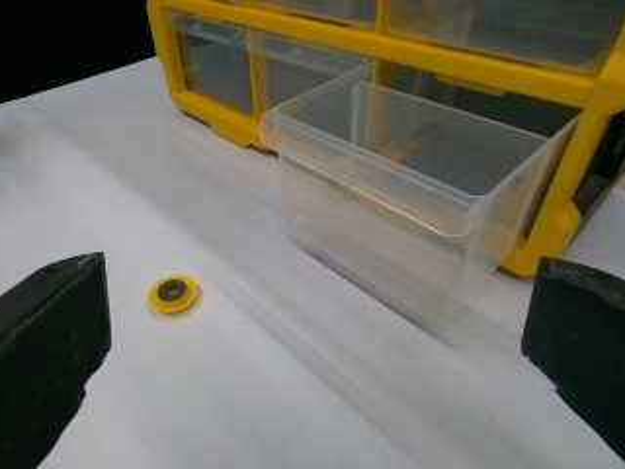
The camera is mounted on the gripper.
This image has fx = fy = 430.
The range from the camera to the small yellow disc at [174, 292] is 26.4 centimetres.
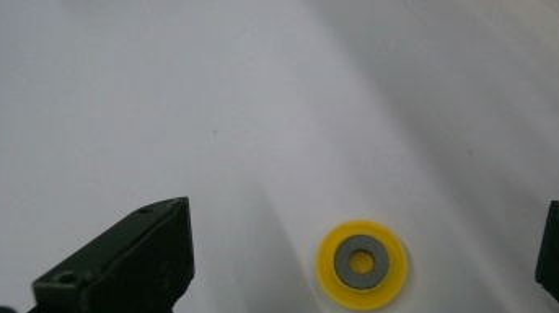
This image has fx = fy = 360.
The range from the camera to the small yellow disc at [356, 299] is 11.5 centimetres.
